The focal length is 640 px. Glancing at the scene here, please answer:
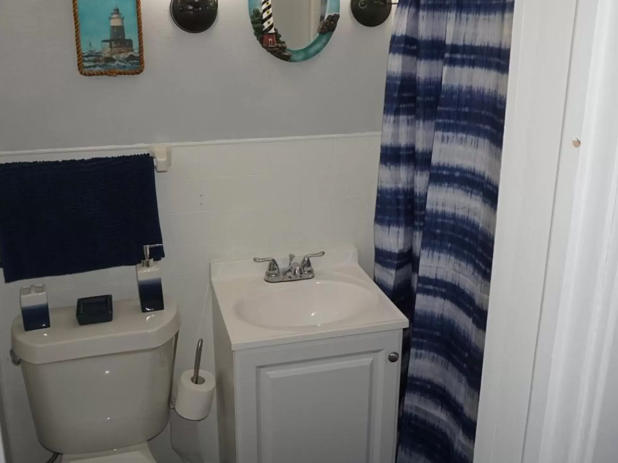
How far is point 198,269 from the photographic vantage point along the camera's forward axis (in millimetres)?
2127

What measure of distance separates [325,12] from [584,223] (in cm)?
148

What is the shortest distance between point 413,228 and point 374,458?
0.73 metres

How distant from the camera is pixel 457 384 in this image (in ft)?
6.24

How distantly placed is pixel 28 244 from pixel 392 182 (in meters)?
1.12

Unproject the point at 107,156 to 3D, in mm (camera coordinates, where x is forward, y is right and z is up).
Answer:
(1943, -614, 229)

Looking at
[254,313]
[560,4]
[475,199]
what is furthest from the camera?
[254,313]

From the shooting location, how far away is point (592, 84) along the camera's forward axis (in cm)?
63

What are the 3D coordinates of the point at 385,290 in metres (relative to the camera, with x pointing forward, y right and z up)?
(2.15, 0.25, -0.20)

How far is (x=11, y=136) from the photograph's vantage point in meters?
1.86

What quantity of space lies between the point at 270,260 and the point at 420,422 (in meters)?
0.71

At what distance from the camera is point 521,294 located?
0.76 meters

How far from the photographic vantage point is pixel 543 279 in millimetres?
720

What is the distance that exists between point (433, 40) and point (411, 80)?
0.52 feet

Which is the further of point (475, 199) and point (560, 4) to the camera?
point (475, 199)

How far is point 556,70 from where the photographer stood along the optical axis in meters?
0.66

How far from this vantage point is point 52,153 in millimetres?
1908

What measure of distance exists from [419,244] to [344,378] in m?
0.48

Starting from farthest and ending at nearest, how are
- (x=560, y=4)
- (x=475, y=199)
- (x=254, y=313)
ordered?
(x=254, y=313) → (x=475, y=199) → (x=560, y=4)

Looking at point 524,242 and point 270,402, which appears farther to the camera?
point 270,402

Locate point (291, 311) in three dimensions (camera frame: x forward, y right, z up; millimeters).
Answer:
(2096, -56, -260)

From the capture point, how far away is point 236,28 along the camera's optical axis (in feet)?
6.31
